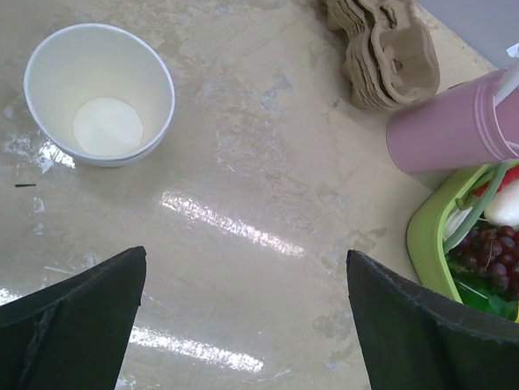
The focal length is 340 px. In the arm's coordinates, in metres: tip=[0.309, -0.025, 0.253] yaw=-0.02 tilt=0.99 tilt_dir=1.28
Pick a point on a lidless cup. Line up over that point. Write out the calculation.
Lidless cup: at (99, 94)
Going straight down, the gripper lands at: (167, 239)
Gap right in the image ~ -0.072 m
Gap up in the image ~ 0.131 m
Image right, in the arm's axes = (cos(yaw), sin(yaw)) = (cos(-0.02), sin(-0.02)) = (1.000, -0.020)
Image up, in the arm's axes = (-sin(yaw), cos(yaw)) = (0.020, 1.000)
Move = gap right * image right + gap up * image up = -0.072 * (1.000, -0.020) + 0.131 * (0.020, 1.000) = (-0.069, 0.132) m
New position = tip + move = (0.309, -0.025) + (-0.069, 0.132) = (0.240, 0.107) m
Length of the move = sqrt((-0.069)**2 + 0.132**2) = 0.149 m
Lined up before moving (within 0.02 m)? 0.149 >= 0.02, so no
